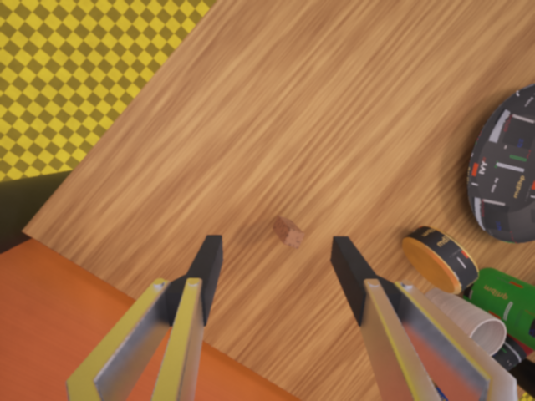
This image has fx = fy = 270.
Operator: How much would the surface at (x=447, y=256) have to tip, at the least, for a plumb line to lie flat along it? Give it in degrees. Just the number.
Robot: 51
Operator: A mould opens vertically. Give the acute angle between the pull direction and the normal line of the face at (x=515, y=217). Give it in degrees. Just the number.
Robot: 24
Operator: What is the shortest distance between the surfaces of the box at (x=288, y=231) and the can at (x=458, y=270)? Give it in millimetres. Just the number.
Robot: 149
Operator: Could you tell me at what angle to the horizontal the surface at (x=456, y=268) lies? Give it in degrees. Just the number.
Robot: 19
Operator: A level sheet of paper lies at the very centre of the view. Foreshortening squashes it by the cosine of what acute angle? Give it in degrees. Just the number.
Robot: 16
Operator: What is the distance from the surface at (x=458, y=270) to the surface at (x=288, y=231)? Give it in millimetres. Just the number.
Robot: 197
